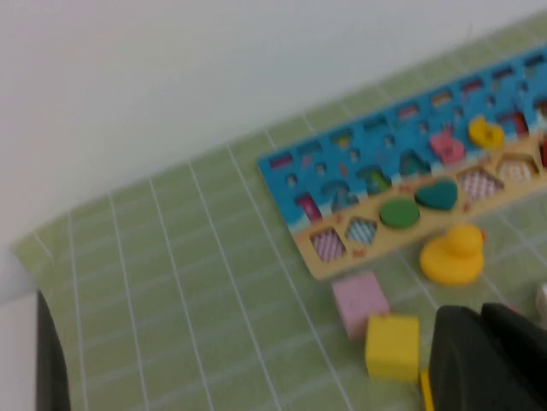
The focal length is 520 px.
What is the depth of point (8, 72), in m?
0.485
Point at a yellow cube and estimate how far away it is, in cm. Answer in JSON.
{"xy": [393, 343], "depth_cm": 36.0}
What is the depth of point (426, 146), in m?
0.523
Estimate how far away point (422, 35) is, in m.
0.624
